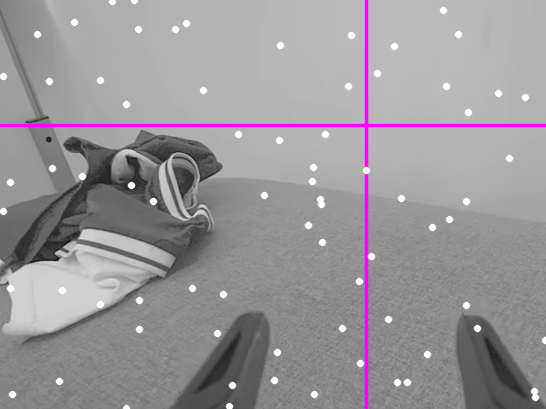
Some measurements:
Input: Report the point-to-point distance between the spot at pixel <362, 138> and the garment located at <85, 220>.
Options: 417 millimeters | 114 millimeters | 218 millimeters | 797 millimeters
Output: 417 millimeters
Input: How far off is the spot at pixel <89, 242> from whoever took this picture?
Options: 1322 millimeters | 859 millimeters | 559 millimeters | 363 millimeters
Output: 363 millimeters
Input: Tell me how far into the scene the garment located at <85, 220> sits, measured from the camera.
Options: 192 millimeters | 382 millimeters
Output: 382 millimeters
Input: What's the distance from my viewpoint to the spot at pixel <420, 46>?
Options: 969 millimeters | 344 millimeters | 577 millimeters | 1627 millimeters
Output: 577 millimeters
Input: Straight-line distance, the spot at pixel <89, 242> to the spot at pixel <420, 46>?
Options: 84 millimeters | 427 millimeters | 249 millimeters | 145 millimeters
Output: 427 millimeters
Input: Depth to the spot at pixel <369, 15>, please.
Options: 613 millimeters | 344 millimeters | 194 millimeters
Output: 613 millimeters
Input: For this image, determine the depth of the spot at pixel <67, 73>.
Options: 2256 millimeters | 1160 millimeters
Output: 1160 millimeters
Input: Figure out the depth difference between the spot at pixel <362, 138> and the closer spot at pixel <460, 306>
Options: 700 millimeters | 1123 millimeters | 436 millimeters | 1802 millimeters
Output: 436 millimeters
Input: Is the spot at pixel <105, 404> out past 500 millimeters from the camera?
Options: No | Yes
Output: No
